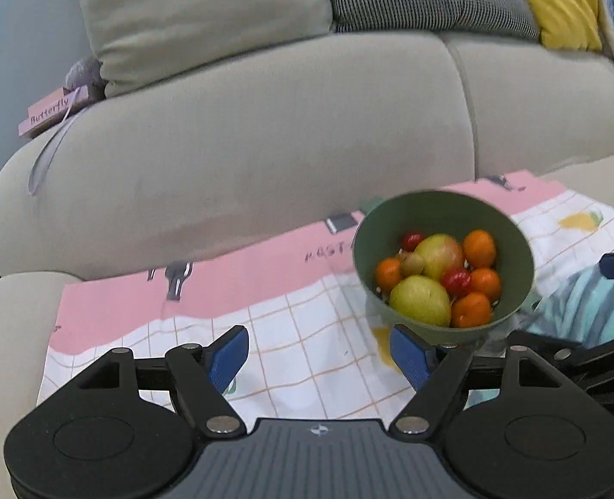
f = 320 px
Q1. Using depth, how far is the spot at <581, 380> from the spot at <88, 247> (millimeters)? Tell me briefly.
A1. Going straight from the spot at <581, 380> to the spot at <88, 247> covers 614 millimeters.

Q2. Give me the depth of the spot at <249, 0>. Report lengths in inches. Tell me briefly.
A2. From where the picture was taken, the spot at <249, 0> is about 15.4 inches away.

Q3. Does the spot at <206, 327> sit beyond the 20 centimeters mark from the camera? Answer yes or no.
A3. Yes.

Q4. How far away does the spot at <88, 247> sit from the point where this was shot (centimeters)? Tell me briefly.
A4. The spot at <88, 247> has a depth from the camera of 46.1 centimeters.

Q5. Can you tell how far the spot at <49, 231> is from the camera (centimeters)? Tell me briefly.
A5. The spot at <49, 231> has a depth from the camera of 43.7 centimeters.

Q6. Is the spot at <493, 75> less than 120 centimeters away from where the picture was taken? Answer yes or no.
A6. Yes.

